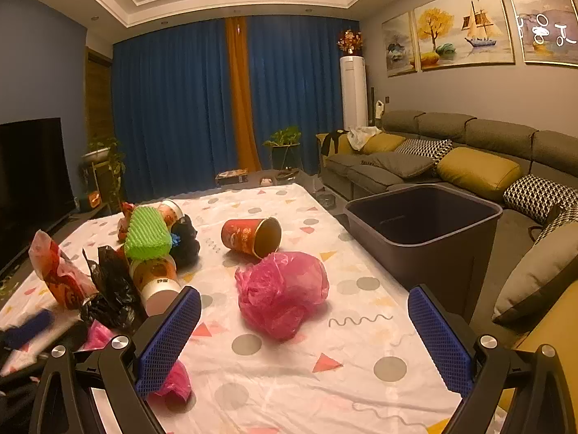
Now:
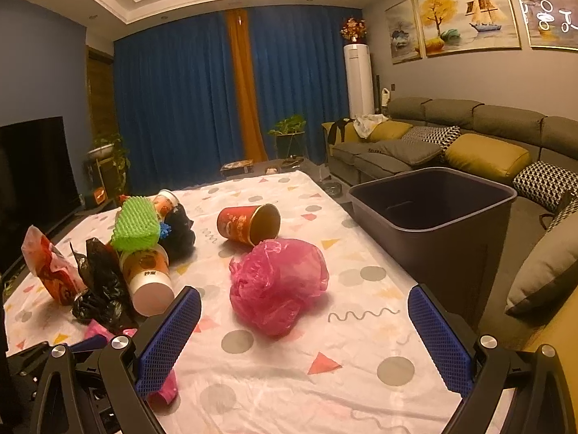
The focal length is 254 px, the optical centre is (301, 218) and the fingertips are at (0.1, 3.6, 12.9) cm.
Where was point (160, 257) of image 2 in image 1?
[170, 266]
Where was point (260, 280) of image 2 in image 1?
[272, 289]
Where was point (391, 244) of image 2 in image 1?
[385, 257]
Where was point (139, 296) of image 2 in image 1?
[152, 302]
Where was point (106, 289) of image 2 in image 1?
[118, 296]
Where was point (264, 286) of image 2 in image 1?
[275, 294]
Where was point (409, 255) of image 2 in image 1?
[401, 268]
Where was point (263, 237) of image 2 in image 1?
[270, 250]
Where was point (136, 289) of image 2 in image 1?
[149, 295]
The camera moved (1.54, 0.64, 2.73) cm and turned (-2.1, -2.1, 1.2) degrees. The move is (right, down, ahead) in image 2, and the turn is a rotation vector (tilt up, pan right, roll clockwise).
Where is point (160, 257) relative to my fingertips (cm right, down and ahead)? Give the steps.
In image 1: (170, 266)
Lens distortion: too large to triangulate
Depth by eye ≈ 27.7 cm
Right of the camera ≈ -17.5 cm
Down from the camera ≈ 4.8 cm
Offset = (right, down, depth) − fingertips = (-17.5, 4.8, 27.7) − (0.1, 3.6, 12.9) = (-17.6, 1.2, 14.8) cm
Is that point where the fingertips would close? no
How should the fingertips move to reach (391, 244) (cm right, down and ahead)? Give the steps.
In image 1: (385, 257)
Lens distortion: small
Corrected for the turn = (385, 257) rotated by (2.1, 2.1, -1.2) degrees = (396, 246)
Disparity in x = 396 − 391 = 5 px, too small to triangulate
Depth by eye ≈ 30.3 cm
Right of the camera ≈ 11.3 cm
Down from the camera ≈ 3.1 cm
Offset = (right, down, depth) − fingertips = (11.3, 3.1, 30.3) − (0.1, 3.6, 12.9) = (11.2, -0.5, 17.4) cm
Is that point where the fingertips would close? no
